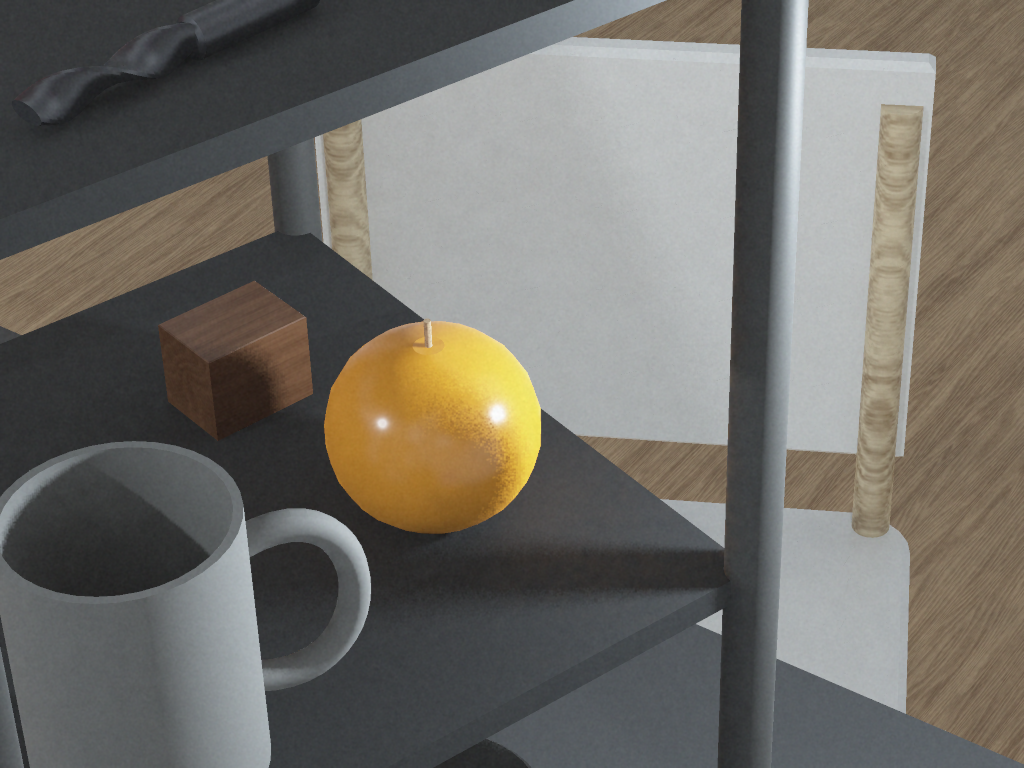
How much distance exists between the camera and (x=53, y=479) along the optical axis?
74.3 cm

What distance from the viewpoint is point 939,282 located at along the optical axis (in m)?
2.94

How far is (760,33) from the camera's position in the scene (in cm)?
71.3

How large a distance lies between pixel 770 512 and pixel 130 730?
225mm

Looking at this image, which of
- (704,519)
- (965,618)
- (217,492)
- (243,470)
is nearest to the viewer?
(217,492)

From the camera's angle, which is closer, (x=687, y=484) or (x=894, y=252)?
(x=894, y=252)

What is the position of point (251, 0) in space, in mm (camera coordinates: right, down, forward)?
(-67, -99, 648)

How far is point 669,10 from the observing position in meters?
3.51

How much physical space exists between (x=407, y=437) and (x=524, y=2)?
196mm

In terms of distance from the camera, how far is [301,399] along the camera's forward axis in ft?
3.04

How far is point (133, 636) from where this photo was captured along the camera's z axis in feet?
2.29

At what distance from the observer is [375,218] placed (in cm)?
176.5

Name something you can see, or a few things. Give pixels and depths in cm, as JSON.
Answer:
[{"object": "block", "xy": [236, 359], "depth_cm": 89.4}]

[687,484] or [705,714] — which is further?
[687,484]

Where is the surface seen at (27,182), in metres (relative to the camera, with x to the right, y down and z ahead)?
(-0.116, -0.048, 0.599)

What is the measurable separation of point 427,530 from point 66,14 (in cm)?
24.5

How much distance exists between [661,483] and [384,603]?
1.83m

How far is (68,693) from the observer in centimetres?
71.3
